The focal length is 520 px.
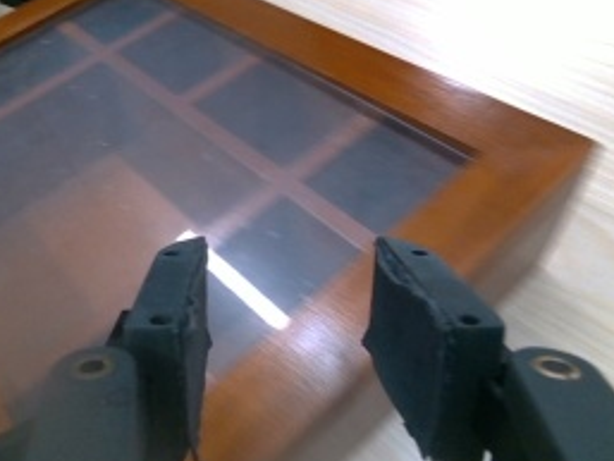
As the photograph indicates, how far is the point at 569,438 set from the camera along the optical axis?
0.188ft

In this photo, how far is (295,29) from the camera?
0.24 meters

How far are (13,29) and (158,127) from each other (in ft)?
0.41

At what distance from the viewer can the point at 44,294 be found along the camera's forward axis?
0.16 metres

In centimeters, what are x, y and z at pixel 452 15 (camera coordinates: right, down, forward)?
(8.4, -12.6, 32.1)

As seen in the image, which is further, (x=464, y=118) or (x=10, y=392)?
(x=464, y=118)

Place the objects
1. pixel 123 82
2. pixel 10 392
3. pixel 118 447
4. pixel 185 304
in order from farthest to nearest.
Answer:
pixel 123 82, pixel 10 392, pixel 185 304, pixel 118 447

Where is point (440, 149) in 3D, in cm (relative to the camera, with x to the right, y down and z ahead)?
(4.5, -2.8, 18.6)

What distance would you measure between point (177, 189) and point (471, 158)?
101 mm

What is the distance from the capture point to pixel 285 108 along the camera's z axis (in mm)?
207

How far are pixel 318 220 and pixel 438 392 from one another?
100 mm

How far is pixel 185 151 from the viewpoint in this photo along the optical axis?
19.7 centimetres

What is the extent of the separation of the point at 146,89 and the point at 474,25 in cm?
19.5

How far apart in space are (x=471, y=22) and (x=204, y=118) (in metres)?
0.19

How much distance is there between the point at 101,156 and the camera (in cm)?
19.9

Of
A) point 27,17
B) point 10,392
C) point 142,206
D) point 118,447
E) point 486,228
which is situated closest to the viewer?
point 118,447

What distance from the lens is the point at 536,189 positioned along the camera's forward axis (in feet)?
0.55

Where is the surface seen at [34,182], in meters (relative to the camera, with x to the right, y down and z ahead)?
(-0.106, -0.019, 0.191)

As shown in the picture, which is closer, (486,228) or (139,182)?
(486,228)

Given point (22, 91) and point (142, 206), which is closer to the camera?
point (142, 206)

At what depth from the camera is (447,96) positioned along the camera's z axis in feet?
0.65

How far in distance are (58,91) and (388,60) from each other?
0.478 ft

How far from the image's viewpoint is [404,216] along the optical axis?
168 mm
